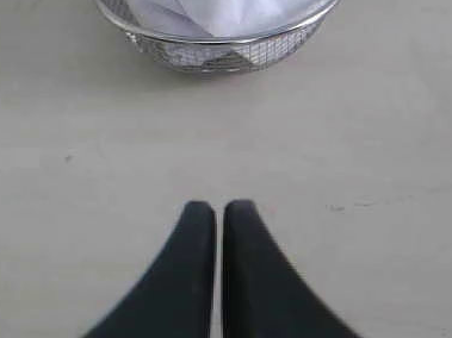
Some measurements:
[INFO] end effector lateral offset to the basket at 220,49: Left: 0.2 centimetres.
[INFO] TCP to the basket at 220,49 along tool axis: 26.8 centimetres.
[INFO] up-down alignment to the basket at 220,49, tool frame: Down: 4.0 centimetres.
